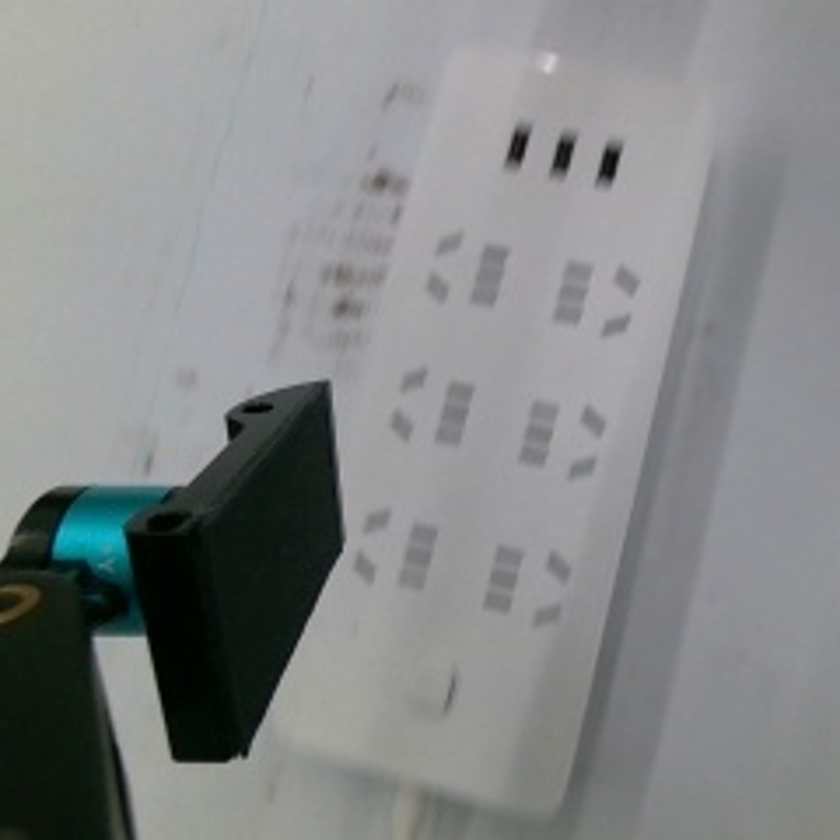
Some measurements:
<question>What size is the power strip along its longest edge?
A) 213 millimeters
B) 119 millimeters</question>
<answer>A</answer>
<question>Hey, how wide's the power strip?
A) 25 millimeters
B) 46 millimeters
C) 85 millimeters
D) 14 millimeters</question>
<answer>C</answer>
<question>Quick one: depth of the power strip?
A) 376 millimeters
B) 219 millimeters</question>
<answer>B</answer>
